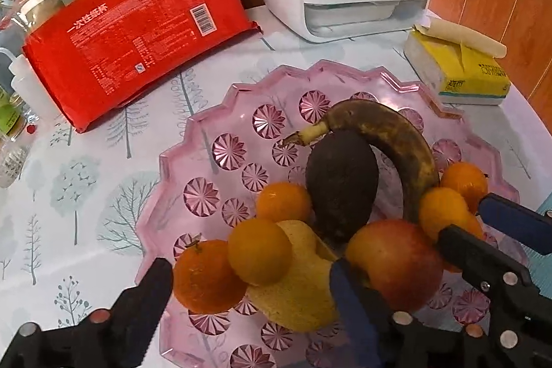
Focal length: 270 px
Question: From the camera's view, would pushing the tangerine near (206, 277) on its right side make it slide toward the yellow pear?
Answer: No.

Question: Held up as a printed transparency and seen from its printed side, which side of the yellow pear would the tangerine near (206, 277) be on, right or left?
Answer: Left.

